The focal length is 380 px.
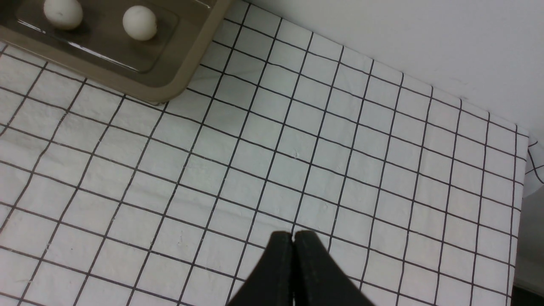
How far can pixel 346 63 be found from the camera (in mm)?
556

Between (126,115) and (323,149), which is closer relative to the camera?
(126,115)

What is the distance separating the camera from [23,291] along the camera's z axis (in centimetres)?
38.1

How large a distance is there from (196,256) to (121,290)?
0.264 ft

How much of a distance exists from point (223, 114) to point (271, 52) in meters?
0.118

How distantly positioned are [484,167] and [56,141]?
554mm

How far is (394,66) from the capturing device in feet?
1.861

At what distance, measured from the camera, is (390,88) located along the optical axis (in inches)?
22.04

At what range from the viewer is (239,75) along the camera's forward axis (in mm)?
511

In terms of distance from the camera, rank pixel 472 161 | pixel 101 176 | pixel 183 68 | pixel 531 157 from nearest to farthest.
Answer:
pixel 183 68, pixel 101 176, pixel 472 161, pixel 531 157

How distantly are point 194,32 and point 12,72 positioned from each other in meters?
0.218

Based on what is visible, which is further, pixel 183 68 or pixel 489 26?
pixel 489 26

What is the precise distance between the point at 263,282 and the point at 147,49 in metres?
0.470

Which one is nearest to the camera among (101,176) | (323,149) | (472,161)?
(101,176)

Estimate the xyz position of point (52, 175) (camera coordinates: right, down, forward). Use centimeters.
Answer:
(-24.7, 1.7, 42.0)

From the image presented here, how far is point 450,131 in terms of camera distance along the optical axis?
1.836ft

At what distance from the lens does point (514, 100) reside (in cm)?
54.4

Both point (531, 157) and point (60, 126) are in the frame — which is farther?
point (531, 157)

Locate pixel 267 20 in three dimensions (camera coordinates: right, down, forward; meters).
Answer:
(-0.018, -0.199, 0.549)

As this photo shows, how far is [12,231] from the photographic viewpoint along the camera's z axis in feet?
1.296

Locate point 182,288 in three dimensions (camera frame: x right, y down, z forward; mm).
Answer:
(-104, 138, 414)

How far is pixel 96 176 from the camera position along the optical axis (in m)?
0.430

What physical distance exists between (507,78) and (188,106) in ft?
1.374
